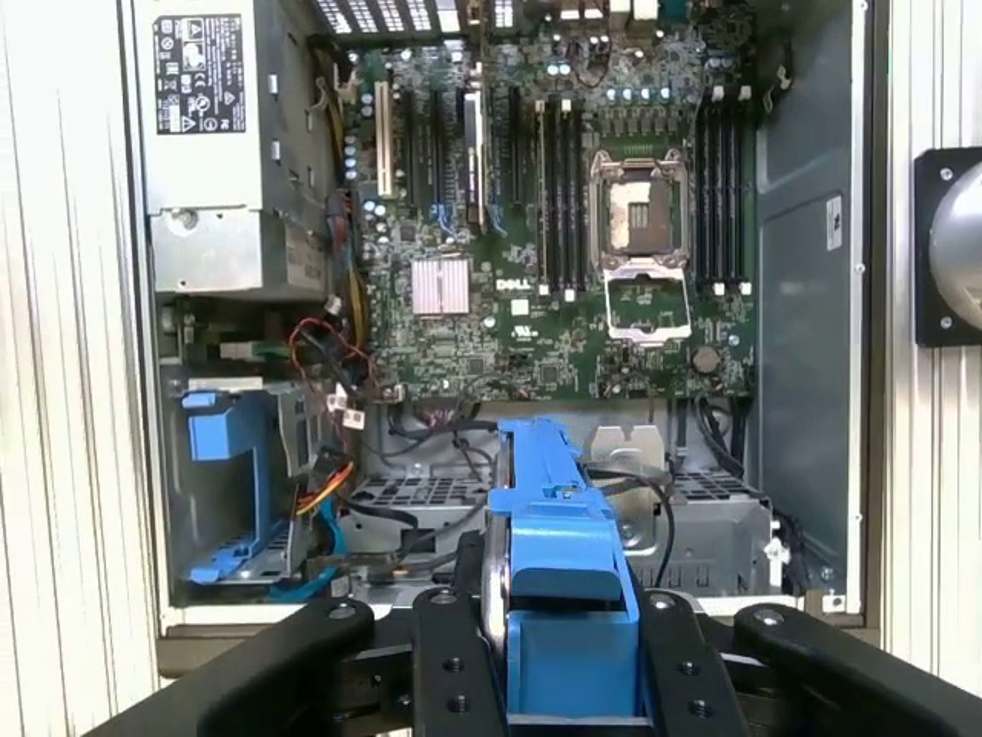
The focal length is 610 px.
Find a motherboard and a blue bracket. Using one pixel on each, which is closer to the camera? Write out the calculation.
Motherboard: at (550, 180), depth ≈ 48.5 cm
Blue bracket: at (574, 660), depth ≈ 10.0 cm
Depths: 10.0 < 48.5
Closer to the camera: blue bracket
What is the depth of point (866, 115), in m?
0.339
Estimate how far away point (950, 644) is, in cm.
53.1
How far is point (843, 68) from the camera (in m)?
0.352
